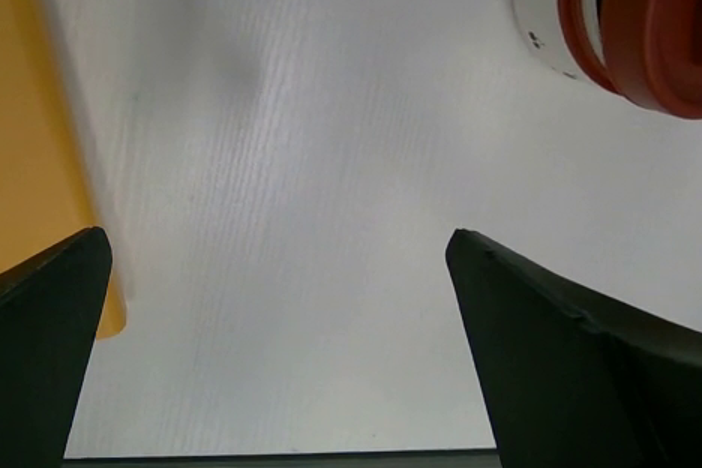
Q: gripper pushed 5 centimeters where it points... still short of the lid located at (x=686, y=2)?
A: yes
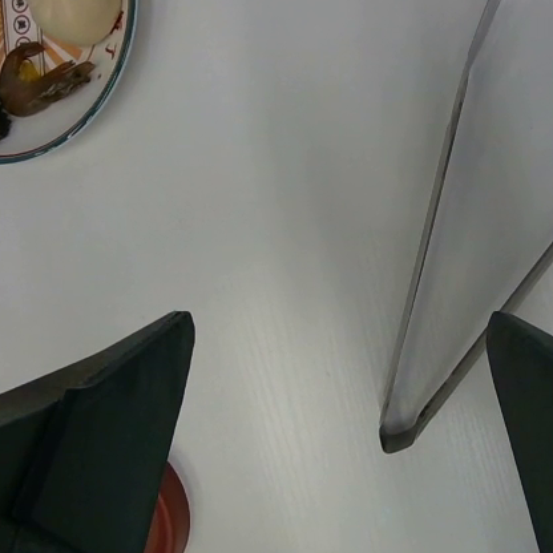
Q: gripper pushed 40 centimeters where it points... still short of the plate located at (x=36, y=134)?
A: no
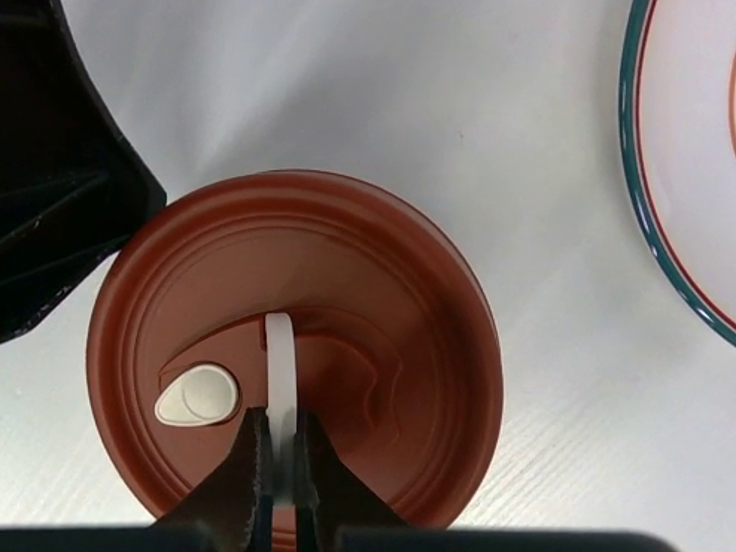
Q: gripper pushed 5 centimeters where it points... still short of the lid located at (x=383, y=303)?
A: no
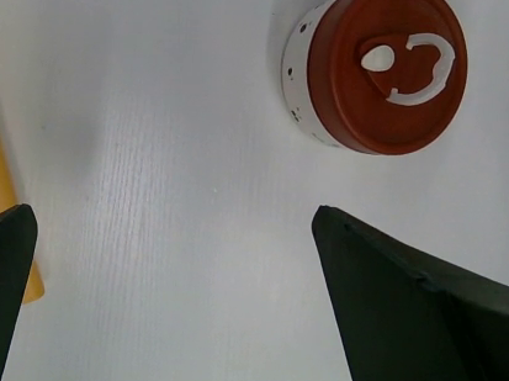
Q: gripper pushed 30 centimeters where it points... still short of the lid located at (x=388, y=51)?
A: no
